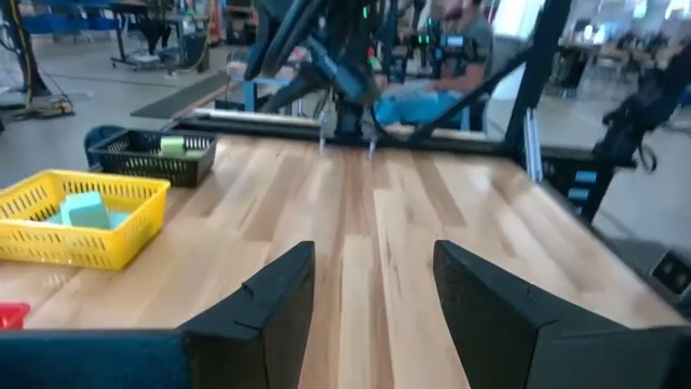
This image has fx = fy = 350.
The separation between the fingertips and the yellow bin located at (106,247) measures 331mm.
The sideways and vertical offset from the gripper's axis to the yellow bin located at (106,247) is 243mm to the left and 104mm down.
